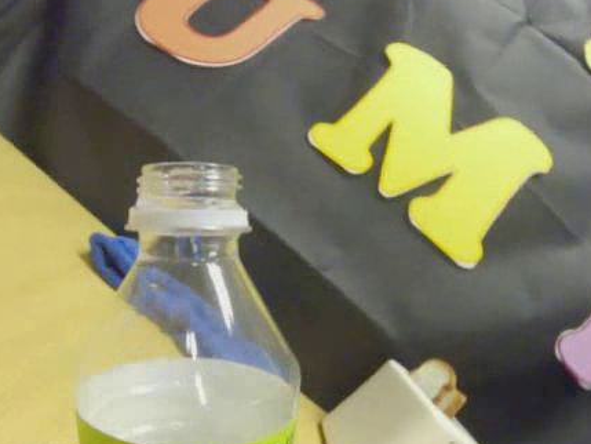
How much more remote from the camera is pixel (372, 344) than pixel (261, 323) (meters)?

0.568 m

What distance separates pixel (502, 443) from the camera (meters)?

0.622 m

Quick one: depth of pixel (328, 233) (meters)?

0.719 m

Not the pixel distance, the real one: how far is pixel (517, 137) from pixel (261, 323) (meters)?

0.792 m

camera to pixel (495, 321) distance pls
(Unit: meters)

0.667 m

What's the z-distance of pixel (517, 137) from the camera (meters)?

0.740 m

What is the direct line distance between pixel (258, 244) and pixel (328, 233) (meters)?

0.116 m

